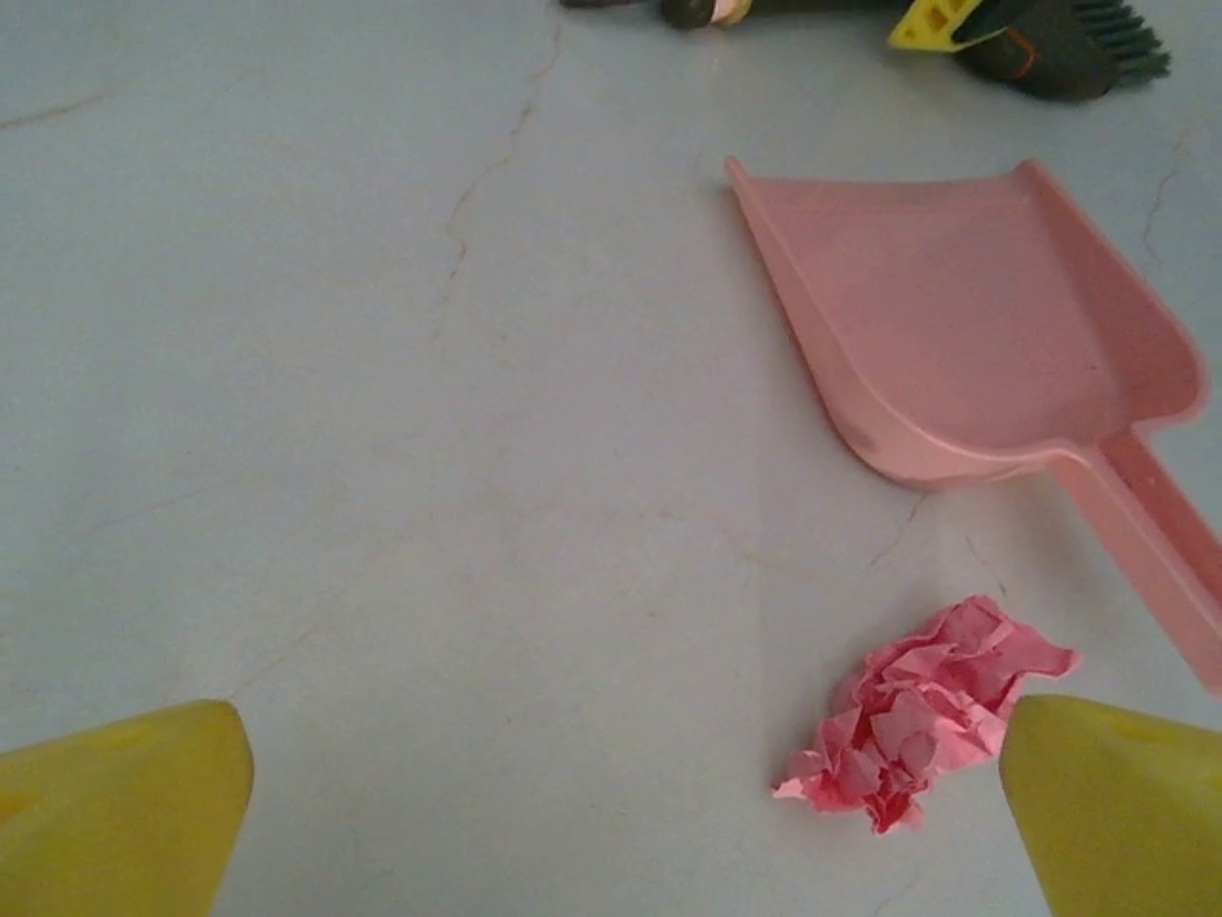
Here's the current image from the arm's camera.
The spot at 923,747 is one inch above the tabletop.
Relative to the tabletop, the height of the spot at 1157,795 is five inches.
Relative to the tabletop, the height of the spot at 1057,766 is four inches.
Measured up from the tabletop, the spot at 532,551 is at zero inches.
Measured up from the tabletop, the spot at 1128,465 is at one inch.
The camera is seven inches above the tabletop.
